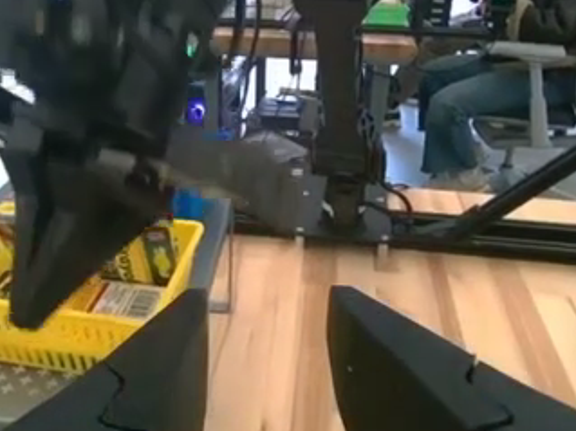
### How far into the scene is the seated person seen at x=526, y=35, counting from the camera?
203.3 cm

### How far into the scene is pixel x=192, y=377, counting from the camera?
8.0 cm

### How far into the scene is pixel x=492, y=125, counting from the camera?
216.1 cm

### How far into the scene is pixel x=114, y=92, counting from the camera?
22.2 cm

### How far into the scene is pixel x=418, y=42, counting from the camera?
202.7 cm

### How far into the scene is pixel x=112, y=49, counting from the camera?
21.1 cm

